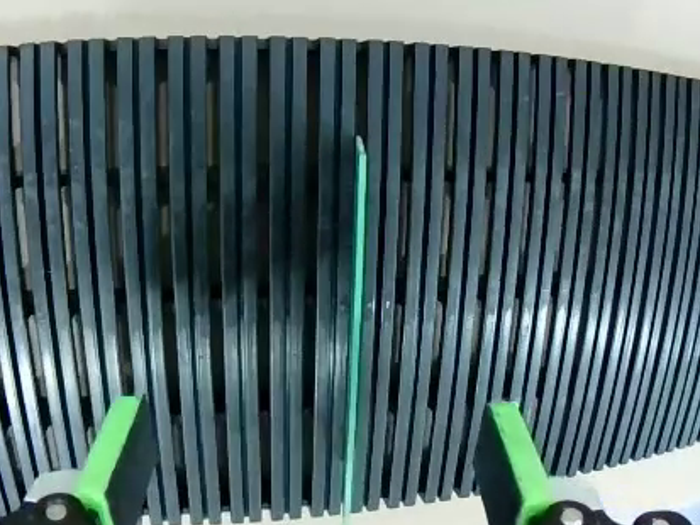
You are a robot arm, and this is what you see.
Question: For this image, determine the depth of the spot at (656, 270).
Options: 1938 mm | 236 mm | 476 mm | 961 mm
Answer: 236 mm

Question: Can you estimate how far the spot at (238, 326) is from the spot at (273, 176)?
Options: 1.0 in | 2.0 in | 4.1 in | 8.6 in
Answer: 2.0 in

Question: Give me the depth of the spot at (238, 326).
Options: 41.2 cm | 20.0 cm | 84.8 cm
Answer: 20.0 cm

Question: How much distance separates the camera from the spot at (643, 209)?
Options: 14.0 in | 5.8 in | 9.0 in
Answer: 9.0 in

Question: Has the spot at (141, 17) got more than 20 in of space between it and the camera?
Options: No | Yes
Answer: No

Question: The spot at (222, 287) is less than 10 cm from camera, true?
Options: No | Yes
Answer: No

